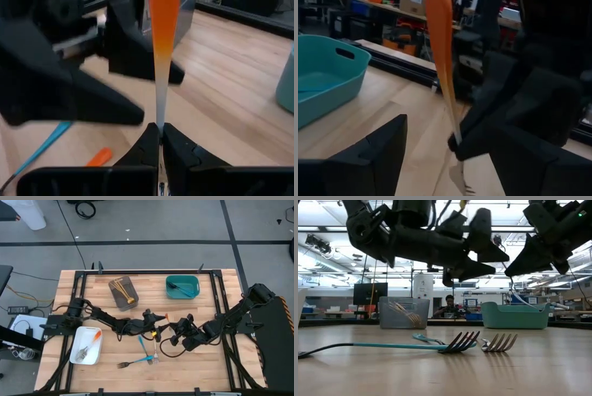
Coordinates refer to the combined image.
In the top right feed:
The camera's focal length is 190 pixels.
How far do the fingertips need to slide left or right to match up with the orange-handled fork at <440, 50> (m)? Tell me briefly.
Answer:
My estimate is 0.006 m to the left.
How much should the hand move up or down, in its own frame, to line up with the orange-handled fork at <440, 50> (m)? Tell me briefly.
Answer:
Approximately 0.045 m up.
